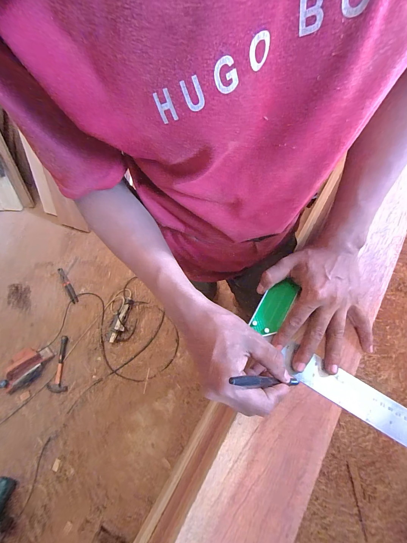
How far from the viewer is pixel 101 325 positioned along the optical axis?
1290 mm

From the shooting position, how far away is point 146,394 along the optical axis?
1.171 metres

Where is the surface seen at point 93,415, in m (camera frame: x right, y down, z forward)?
(-0.530, 0.693, 1.141)

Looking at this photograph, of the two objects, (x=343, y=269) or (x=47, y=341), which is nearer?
(x=343, y=269)

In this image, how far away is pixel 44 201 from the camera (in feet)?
4.886

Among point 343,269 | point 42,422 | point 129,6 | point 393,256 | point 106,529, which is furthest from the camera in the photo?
point 42,422

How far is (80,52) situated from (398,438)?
0.477 metres

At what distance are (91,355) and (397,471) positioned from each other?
126.8cm

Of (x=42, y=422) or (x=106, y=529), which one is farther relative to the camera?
(x=42, y=422)

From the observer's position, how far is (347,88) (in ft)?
0.532

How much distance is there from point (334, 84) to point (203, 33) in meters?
0.094

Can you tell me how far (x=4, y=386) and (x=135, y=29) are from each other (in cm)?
156.9

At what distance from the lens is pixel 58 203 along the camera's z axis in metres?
1.443

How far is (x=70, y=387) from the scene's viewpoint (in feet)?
3.896

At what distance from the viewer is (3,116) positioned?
138.3 cm

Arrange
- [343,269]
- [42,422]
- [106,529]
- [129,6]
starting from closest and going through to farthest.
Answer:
1. [129,6]
2. [343,269]
3. [106,529]
4. [42,422]

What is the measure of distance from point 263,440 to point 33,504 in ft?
4.444

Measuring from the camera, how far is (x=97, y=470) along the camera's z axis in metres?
1.077

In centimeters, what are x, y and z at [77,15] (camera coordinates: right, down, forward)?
(-7.2, -14.8, 13.7)

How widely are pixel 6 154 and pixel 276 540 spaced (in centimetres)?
192.6

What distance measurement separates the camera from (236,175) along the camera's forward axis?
238mm

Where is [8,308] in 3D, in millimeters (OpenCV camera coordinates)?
(-1145, 217, 1391)

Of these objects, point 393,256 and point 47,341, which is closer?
point 393,256
